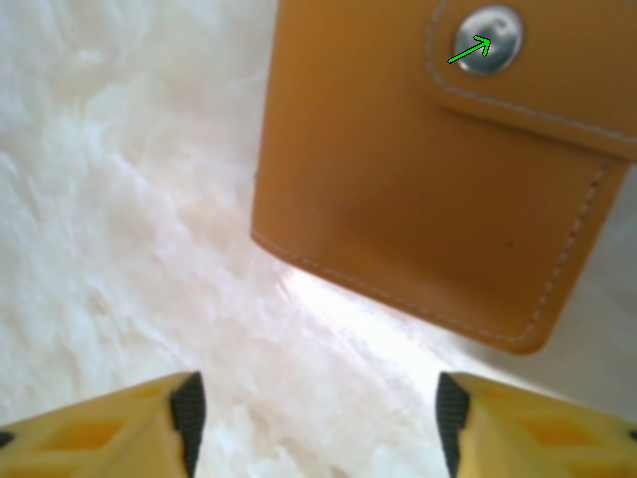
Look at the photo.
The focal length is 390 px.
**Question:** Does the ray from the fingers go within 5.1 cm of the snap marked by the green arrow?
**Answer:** No

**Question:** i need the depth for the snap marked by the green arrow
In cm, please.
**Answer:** Close to 6.2 cm.

